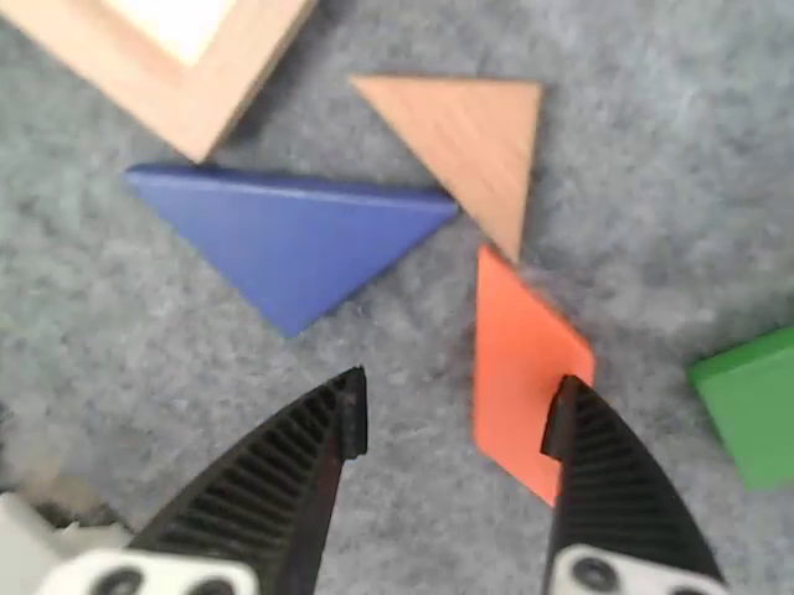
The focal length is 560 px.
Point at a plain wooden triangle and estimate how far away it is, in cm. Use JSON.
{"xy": [465, 129], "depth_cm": 10.3}
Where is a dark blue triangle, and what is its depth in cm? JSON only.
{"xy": [292, 236], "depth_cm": 11.6}
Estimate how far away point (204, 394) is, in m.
0.144
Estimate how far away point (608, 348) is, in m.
0.130
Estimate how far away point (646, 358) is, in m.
0.131
